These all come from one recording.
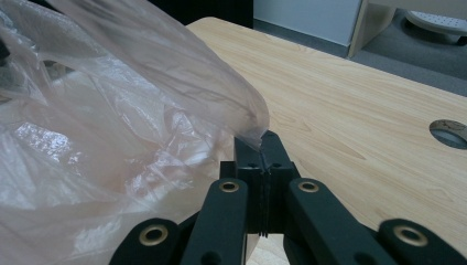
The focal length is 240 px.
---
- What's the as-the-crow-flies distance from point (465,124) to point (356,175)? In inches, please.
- 6.7 inches
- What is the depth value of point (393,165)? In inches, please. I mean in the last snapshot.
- 10.5 inches
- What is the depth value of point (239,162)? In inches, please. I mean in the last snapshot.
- 3.3 inches
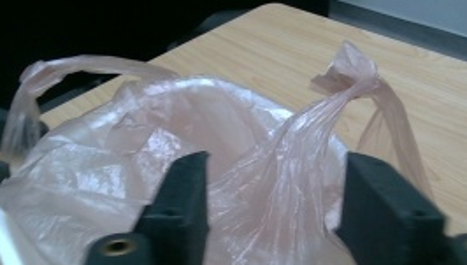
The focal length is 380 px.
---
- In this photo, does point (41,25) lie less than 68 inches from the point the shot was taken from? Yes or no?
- Yes
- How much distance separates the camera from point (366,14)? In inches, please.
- 65.8 inches
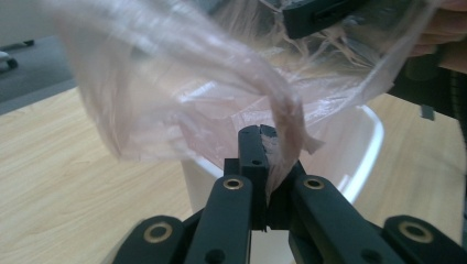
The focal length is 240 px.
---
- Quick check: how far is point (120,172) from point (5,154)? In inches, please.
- 6.3 inches
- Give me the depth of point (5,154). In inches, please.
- 12.6 inches
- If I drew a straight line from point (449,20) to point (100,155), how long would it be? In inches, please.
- 15.3 inches
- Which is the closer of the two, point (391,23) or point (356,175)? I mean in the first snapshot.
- Point (356,175)
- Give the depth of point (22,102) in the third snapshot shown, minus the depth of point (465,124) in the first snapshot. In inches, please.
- 39.1 inches
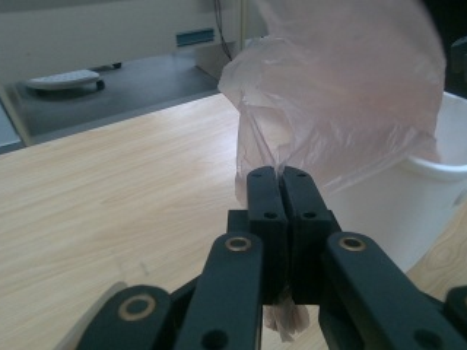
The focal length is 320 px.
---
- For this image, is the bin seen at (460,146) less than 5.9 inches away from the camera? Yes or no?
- No
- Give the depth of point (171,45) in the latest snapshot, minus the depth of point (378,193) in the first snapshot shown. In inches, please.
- 52.4 inches
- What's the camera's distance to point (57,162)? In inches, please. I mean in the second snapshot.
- 6.8 inches
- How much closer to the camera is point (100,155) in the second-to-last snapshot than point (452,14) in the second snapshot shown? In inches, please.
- 43.9 inches
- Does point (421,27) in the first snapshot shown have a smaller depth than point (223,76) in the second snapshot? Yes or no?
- No
